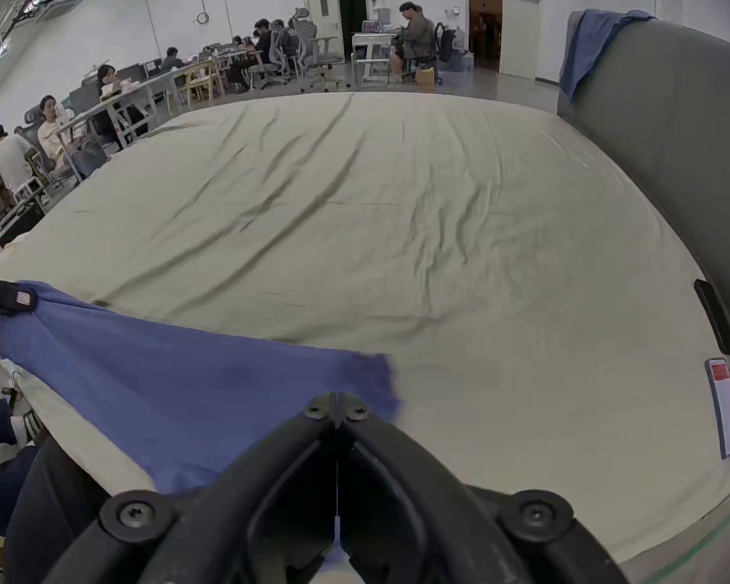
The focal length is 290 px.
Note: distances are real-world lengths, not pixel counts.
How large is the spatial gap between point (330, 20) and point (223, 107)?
19.951ft

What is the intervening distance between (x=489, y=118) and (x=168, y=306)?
1.049 meters

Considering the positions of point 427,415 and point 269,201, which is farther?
point 269,201

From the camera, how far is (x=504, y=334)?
30.8 centimetres

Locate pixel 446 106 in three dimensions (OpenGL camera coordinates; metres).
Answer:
(0.318, 0.673, -0.905)

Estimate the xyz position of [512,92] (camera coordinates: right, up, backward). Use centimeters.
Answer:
(248.6, 315.5, -362.2)

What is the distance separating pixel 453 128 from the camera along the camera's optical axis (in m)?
0.727

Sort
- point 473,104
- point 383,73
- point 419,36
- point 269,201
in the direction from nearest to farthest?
point 269,201
point 473,104
point 419,36
point 383,73

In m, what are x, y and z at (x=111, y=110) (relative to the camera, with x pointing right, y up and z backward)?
(-1.479, 1.066, -1.033)

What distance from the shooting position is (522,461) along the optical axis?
0.719ft

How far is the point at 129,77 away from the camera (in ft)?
4.913

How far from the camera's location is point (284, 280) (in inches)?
14.48

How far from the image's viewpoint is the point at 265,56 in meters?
3.456

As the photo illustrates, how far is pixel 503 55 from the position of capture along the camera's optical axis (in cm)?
456.9

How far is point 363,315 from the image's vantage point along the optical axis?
332 millimetres

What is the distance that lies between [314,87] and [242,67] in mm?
1600

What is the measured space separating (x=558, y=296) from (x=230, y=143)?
34.44 inches

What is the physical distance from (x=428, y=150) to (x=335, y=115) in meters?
0.407

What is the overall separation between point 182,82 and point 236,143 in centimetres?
516.4

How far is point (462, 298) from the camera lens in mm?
344

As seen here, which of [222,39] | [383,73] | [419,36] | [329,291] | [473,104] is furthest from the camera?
[222,39]

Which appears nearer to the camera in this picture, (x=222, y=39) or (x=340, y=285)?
(x=340, y=285)

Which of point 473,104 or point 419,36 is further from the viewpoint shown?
point 419,36
